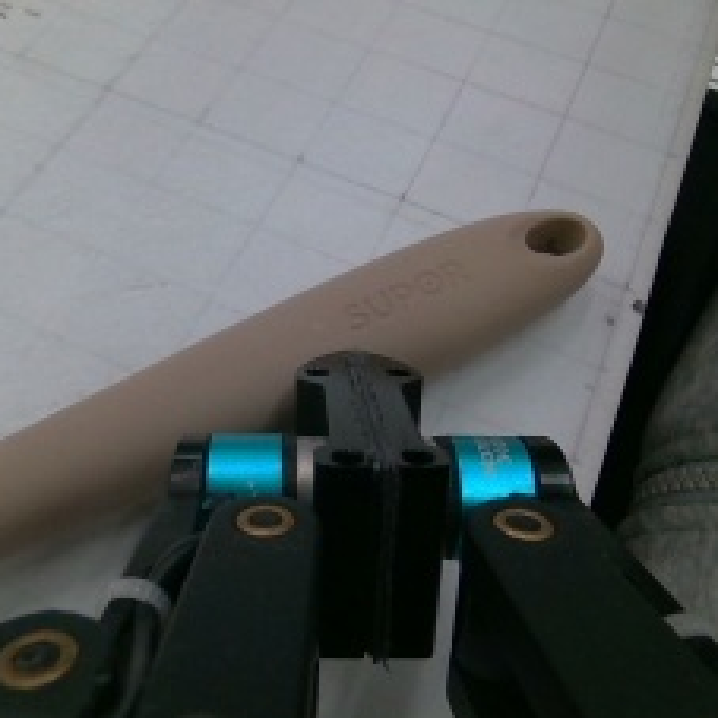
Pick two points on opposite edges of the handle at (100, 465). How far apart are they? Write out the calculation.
Real span ≈ 1.5 cm
Opposite edges: (74, 405), (119, 506)
Span in the image = √((119 − 74)² + (506 − 405)²) = 111 px
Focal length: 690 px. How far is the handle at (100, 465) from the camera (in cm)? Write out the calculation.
Depth = focal length × real span / span in the image = 690 × 1.5 / 111 = 9.3 cm
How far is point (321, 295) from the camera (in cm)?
10.6
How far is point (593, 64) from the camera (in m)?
0.160
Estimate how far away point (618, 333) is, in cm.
12.8
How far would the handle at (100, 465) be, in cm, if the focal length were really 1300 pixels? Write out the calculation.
Depth = focal length × real span / span in the image = 1300 × 1.5 / 111 = 17.6 cm
